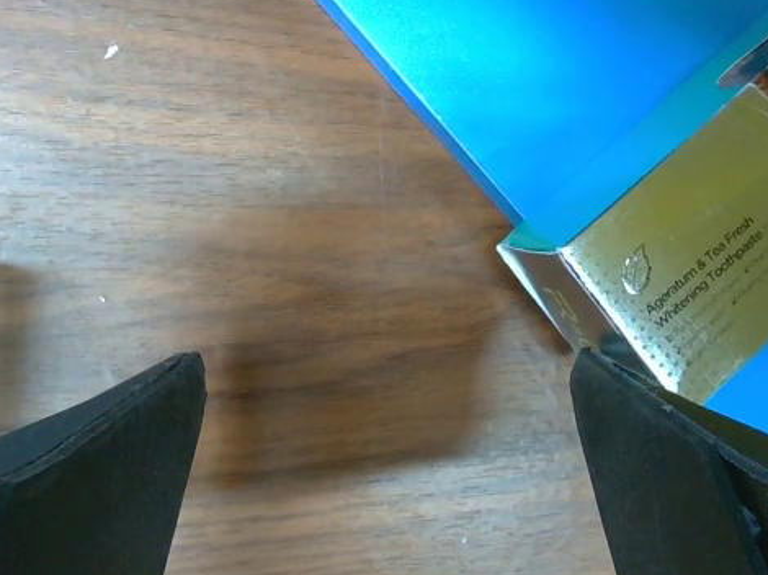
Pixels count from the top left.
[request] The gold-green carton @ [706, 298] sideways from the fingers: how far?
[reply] Should be 7 cm to the right.
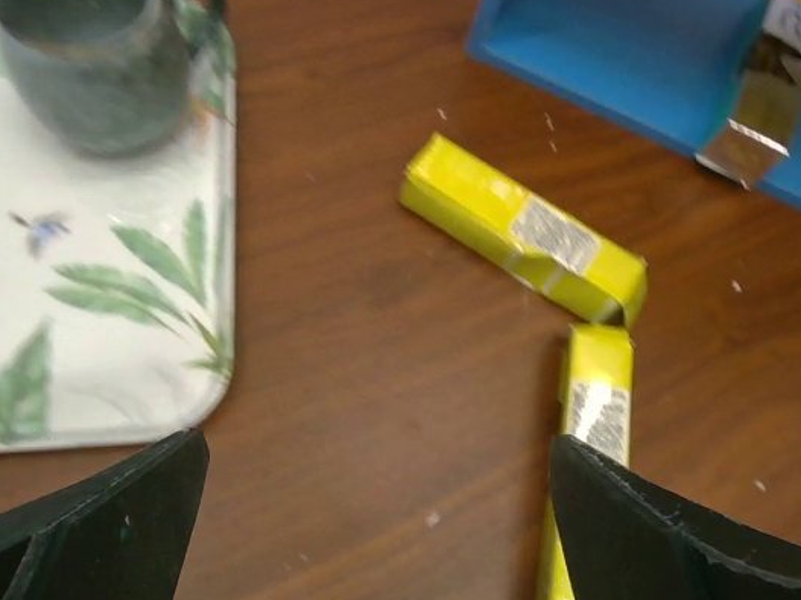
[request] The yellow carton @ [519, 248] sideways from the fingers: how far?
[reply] Should be 8 cm to the right.
